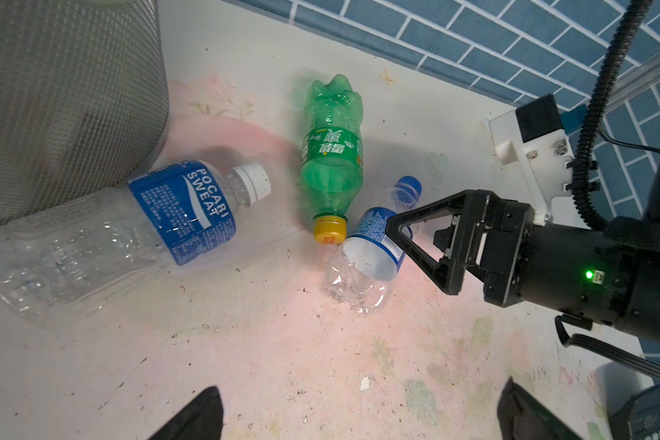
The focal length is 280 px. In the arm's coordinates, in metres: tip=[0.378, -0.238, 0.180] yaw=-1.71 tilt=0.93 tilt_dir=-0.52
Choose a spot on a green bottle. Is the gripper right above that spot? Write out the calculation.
Green bottle: pixel (331, 154)
Going straight down, the gripper lands at: (264, 372)
Error right in the image ≈ 0.029 m
Error up in the image ≈ 0.169 m
Image right, in the arm's axes = (cos(yaw), sin(yaw)) = (cos(-1.71), sin(-1.71)) = (-0.139, -0.990)
Image up, in the arm's axes = (-sin(yaw), cos(yaw)) = (0.990, -0.139)
Move = error right × image right + error up × image up = 0.029 × (-0.139, -0.990) + 0.169 × (0.990, -0.139) = (0.163, -0.052) m
New position = tip + move = (0.378, -0.238) + (0.163, -0.052) = (0.541, -0.290) m
Length of the move = √(0.163² + (-0.052)²) = 0.171 m
Lined up (within 0.02 m)? 0.171 ≥ 0.02, so no
